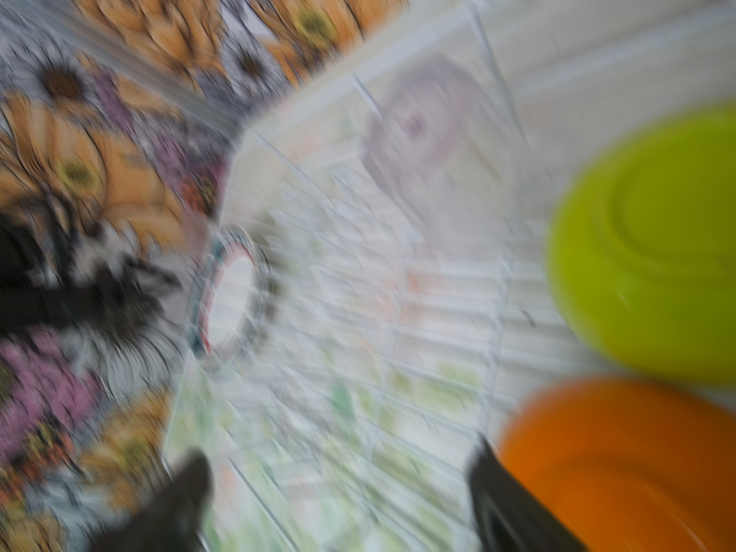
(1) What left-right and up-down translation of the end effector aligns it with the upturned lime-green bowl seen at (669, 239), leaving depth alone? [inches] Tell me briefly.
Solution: 4.5 inches to the right and 2.2 inches up, roughly.
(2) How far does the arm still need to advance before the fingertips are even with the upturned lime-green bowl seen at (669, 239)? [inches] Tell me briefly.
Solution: That'd be 1.5 inches.
